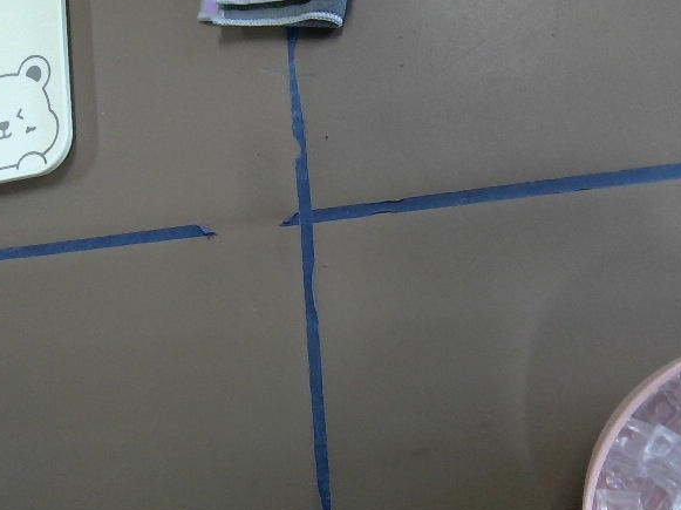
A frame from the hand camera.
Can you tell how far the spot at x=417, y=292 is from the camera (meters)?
0.379 meters

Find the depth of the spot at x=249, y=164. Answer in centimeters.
41.6 centimeters

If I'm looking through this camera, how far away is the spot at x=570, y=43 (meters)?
0.369 meters

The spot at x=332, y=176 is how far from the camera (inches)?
15.7 inches

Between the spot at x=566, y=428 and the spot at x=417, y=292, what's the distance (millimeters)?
128 millimeters

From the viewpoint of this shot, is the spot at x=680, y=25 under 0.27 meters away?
No

